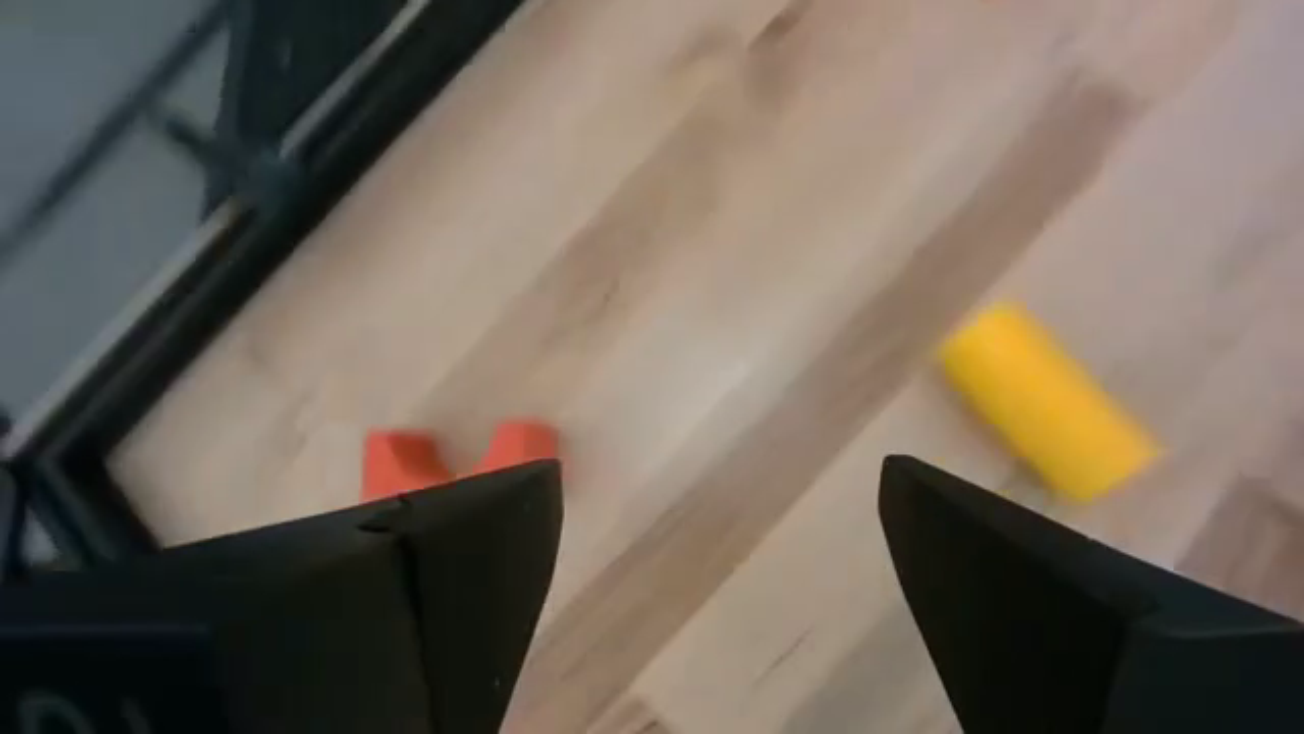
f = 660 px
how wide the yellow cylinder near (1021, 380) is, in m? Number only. 0.029
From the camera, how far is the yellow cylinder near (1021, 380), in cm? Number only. 19.3
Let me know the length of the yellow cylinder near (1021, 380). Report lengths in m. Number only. 0.061
